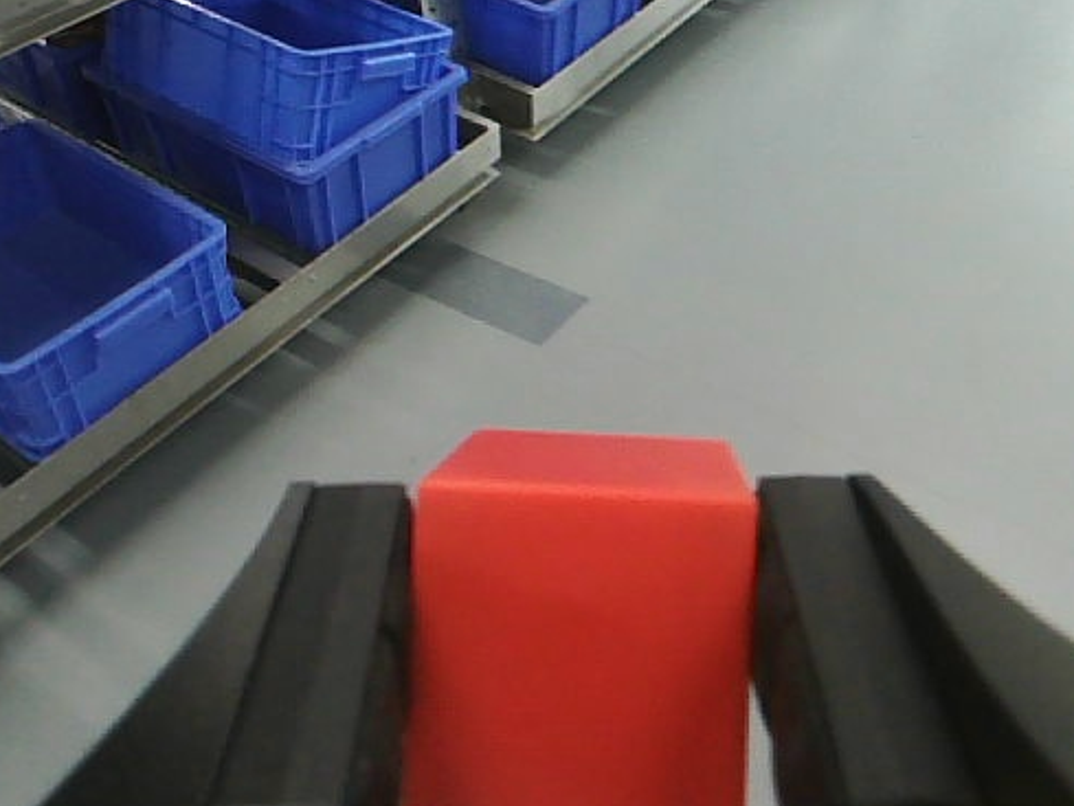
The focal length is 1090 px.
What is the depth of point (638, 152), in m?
2.13
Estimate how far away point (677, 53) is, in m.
2.46
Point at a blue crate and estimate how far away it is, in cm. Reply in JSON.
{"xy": [42, 277], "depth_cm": 157.2}
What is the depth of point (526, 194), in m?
2.06
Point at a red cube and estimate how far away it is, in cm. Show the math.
Location: (585, 563)
Opposite edges: (418, 623), (750, 636)
Apparent size = sqrt((750 - 418)^2 + (636 - 623)^2) = 332 px
Actual size: about 3.2 cm
Depth = focal length * actual size / apparent size = 1090 * 3.2 / 332 = 10.5 cm
